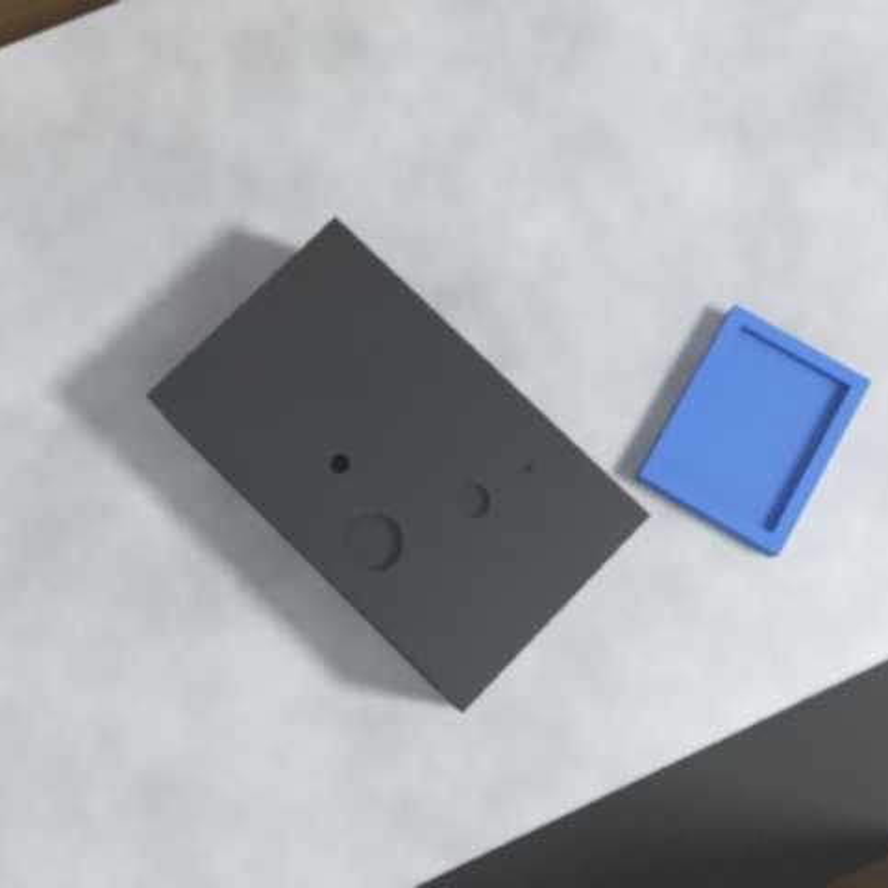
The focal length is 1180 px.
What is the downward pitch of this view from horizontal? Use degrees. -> 79 degrees
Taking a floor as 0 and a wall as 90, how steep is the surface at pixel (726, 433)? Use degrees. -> 0 degrees
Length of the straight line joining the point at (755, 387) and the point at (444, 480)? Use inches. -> 7.4 inches
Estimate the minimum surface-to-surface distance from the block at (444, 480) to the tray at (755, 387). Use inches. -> 1.0 inches
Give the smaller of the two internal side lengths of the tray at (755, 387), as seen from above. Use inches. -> 2.6 inches
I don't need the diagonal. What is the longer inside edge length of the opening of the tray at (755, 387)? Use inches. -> 3.6 inches
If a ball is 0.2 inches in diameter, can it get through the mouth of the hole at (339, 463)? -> Yes
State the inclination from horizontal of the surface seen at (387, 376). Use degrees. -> 0 degrees
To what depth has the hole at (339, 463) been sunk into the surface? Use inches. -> 0.5 inches
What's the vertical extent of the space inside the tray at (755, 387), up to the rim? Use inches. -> 0.3 inches
